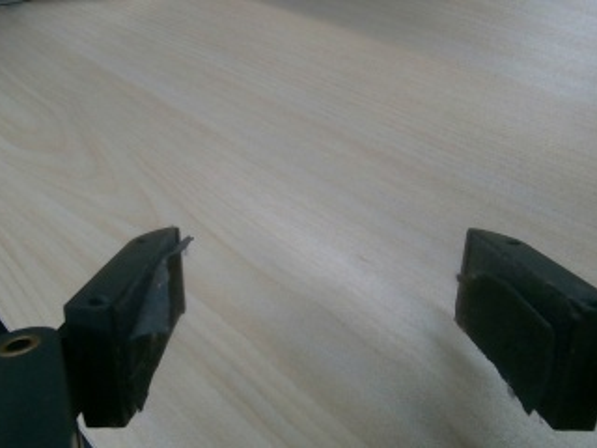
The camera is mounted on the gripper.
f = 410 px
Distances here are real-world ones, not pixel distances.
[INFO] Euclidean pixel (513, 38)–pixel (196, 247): 158 mm.
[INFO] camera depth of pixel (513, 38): 174 mm.
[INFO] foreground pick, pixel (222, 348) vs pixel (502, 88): Pixel (222, 348).
